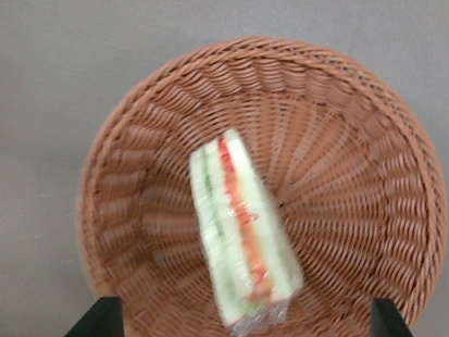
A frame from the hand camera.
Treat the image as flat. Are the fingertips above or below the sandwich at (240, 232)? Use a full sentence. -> In the image, the fingertips are below the sandwich at (240, 232).
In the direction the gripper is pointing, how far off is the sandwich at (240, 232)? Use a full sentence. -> The gripper's remaining advance to be level with the sandwich at (240, 232) is 0.125m.
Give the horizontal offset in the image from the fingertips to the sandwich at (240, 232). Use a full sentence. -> The TCP must translate sideways to align with the sandwich at (240, 232), by 0.015m left.
